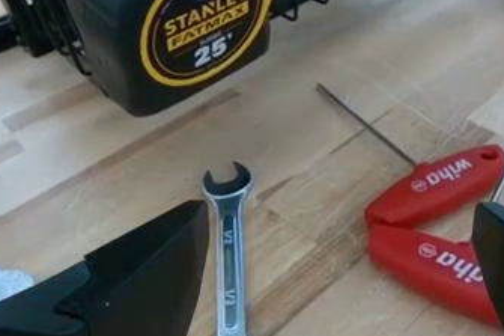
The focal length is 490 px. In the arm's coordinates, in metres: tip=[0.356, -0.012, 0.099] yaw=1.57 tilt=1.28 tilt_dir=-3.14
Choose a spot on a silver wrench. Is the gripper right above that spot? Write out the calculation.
Silver wrench: at (226, 287)
Going straight down, the gripper lands: below the image
Offset right in the image: about -0.042 m
Offset up in the image: about 0.053 m
Image right, in the arm's axes = (cos(yaw), sin(yaw)) = (cos(1.57), sin(1.57)) = (0.001, 1.000)
Image up, in the arm's axes = (-sin(yaw), cos(yaw)) = (-1.000, 0.001)
Move = offset right * image right + offset up * image up = -0.042 * (0.001, 1.000) + 0.053 * (-1.000, 0.001) = (-0.053, -0.042) m
Goal = tip + move = (0.356, -0.012) + (-0.053, -0.042) = (0.303, -0.054) m
Length of the move = sqrt((-0.053)^2 + (-0.042)^2) = 0.068 m
Lined up (within 0.02 m)? 0.068 >= 0.02, so no
